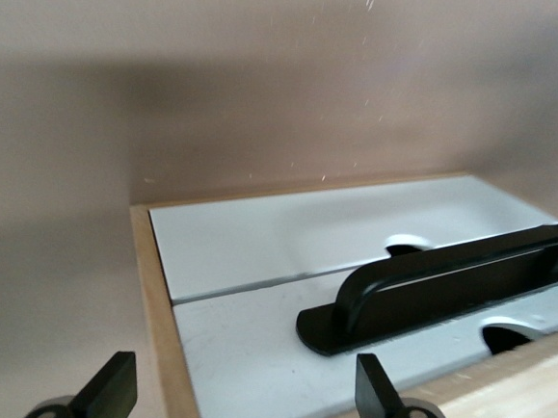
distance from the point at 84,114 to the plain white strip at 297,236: 162 mm
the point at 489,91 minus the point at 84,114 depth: 138 mm
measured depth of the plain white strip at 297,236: 275 mm
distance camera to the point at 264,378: 172 mm
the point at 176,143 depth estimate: 264 mm
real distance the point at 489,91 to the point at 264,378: 346 mm
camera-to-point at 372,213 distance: 317 mm
